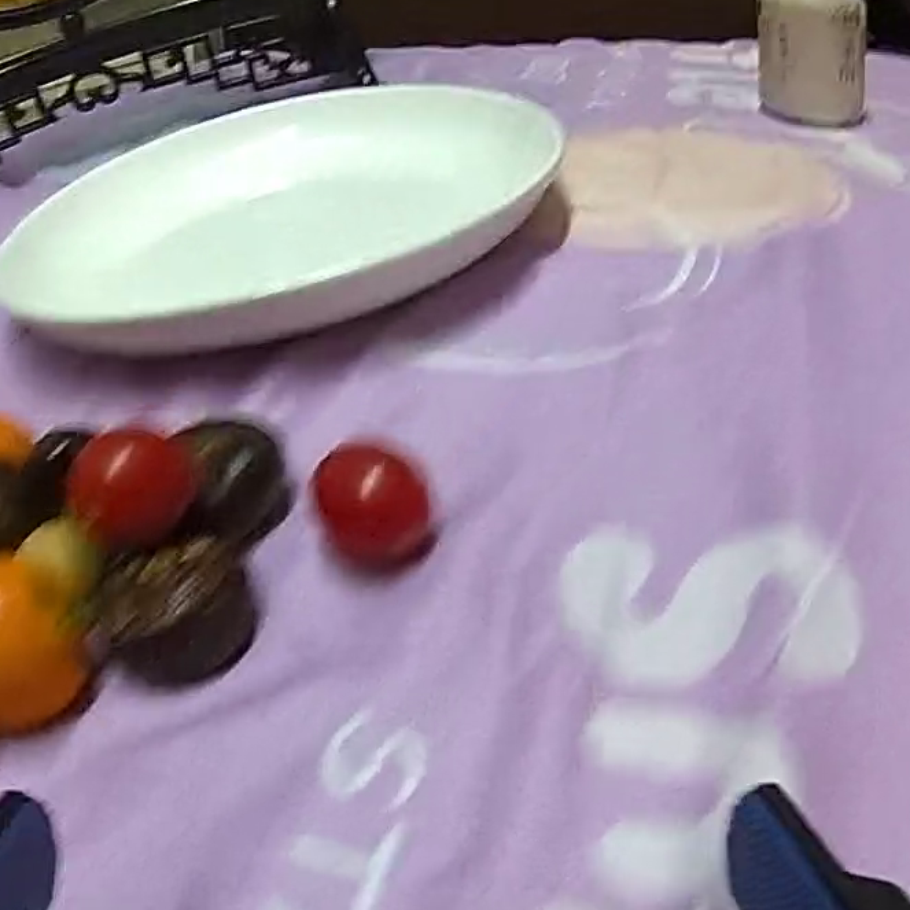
Does hugging the left side of the frame give less or more clearance from the plate at x=257, y=224 than hugging the right side? Answer: less
To push the plate at x=257, y=224 off the nearer of the photo's left and right edges, which side of it do I poke, left or right? Answer: right
